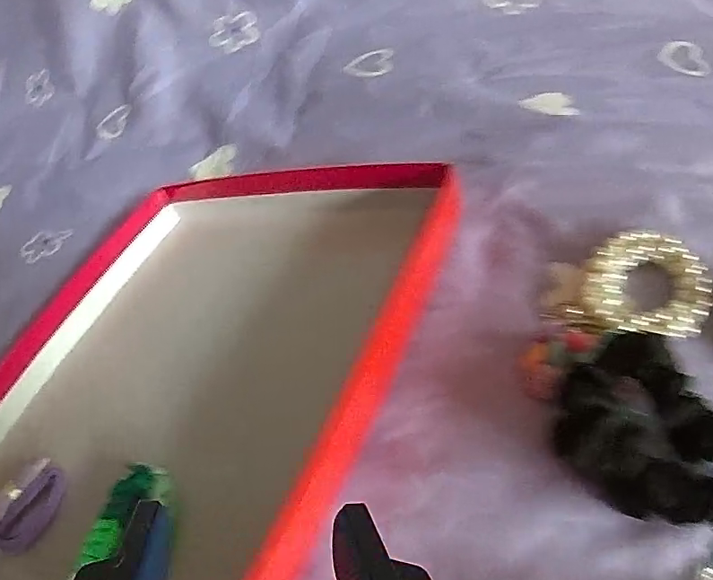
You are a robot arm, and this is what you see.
Estimate the distance from the camera to the soft bedspread near (322, 28). Reply in plain English. -> 44.1 cm, roughly.
Looking at this photo, would you say the point at (345, 460) is nearer to the camera than the point at (605, 544)? Yes or no? -> No
Along the viewing direction, how far away is the point at (378, 23)? Reply in plain English. -> The point at (378, 23) sits about 42.7 cm away.
Depth of the point at (292, 45) from the viewer? Reply in plain English. -> The point at (292, 45) sits about 44.3 cm away.
closest to cam between the point at (594, 109) and the point at (369, 79)? Reply in plain English. -> The point at (594, 109) is closer to the camera.
Determine whether the point at (492, 283) is located at a distance greater than 20 cm from the camera. Yes or no? -> Yes
